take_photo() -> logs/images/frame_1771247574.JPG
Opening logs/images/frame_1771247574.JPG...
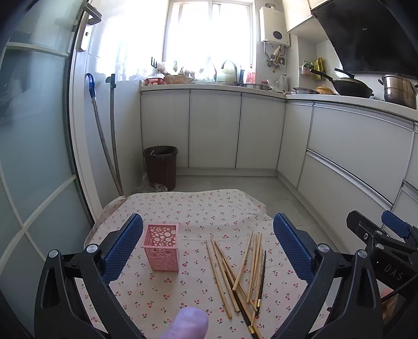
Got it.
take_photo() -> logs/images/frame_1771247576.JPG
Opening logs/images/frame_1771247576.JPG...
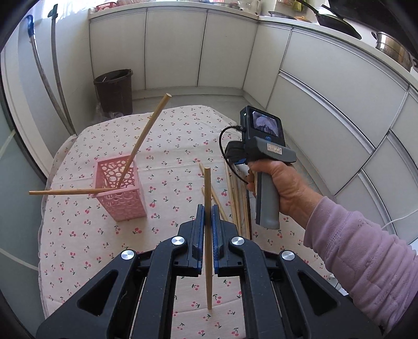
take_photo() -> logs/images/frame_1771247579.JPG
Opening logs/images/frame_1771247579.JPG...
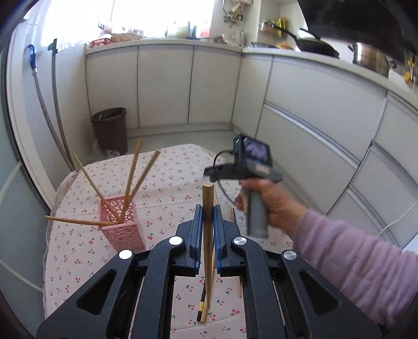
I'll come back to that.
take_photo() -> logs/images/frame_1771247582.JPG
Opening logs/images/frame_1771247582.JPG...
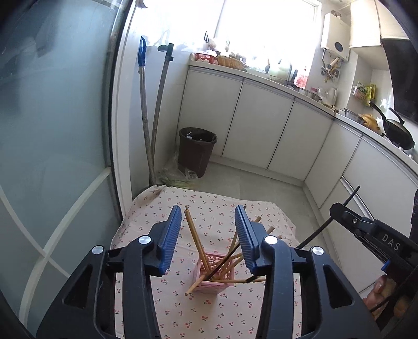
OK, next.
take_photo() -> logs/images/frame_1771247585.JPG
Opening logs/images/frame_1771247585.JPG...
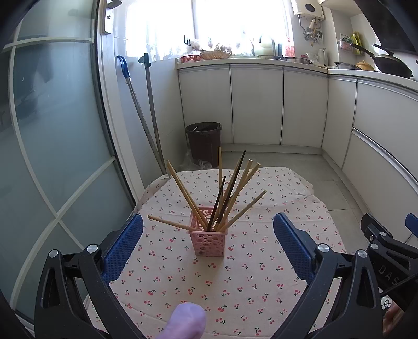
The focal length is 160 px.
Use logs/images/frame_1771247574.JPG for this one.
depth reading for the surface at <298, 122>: 102 cm
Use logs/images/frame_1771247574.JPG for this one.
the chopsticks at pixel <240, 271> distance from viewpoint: 32 cm
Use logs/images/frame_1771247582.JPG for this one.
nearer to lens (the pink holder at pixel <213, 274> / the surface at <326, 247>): the pink holder at pixel <213, 274>
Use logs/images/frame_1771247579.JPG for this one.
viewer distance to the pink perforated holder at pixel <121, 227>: 23 cm
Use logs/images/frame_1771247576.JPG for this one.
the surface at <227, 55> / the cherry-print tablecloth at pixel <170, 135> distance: 98 cm
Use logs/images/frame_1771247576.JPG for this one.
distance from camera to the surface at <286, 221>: 31 cm
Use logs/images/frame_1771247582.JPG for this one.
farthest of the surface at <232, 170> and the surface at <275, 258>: the surface at <232, 170>
